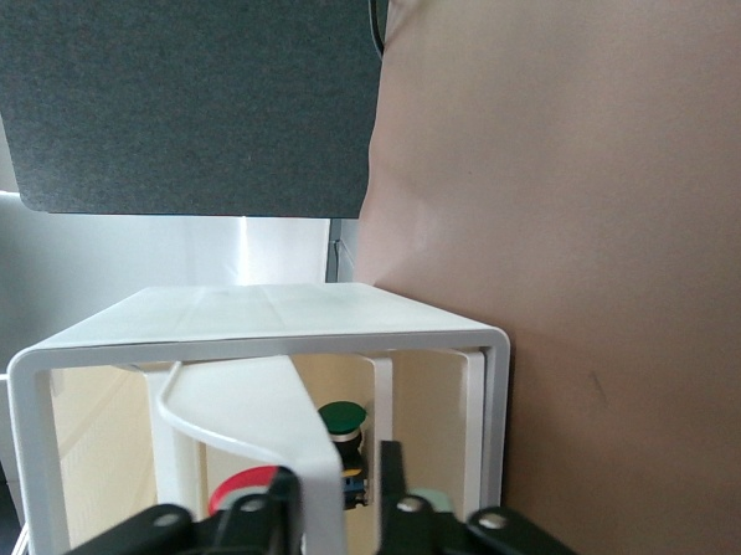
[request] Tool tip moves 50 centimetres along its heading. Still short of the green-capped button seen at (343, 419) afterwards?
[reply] no
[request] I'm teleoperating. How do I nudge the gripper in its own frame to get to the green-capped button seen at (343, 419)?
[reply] left 1.1 centimetres, down 4.3 centimetres and forward 19.6 centimetres
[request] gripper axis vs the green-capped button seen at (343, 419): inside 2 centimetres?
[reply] no
